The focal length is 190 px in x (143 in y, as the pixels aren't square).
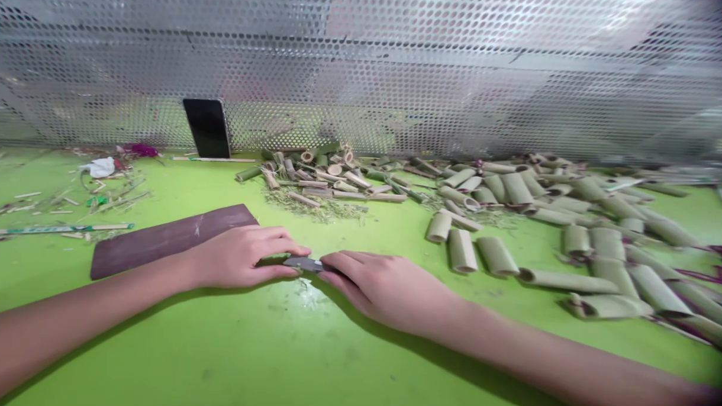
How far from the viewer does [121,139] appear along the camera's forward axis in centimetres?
41.2

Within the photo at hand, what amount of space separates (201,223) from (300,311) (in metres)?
0.21

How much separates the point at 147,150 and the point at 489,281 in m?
0.69

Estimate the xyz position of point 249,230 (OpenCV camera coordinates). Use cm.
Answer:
(-12.8, 4.6, 19.8)

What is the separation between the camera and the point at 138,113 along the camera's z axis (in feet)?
1.25

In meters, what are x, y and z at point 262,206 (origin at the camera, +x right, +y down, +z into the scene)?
(-0.167, 0.010, 0.302)

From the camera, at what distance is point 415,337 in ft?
0.69

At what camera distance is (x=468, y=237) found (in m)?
0.37

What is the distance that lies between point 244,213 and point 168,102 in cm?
59.7

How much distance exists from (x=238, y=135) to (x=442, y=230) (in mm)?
556

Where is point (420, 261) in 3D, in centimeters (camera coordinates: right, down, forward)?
(7.4, 10.9, 33.0)

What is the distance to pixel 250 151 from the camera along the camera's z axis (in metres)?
0.41

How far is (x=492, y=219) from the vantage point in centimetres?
46.6

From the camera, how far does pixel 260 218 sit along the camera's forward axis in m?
0.28

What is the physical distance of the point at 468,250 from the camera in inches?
13.79

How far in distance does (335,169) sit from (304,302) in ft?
0.98

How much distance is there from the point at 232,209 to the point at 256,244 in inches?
5.70

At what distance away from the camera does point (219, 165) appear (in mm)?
351
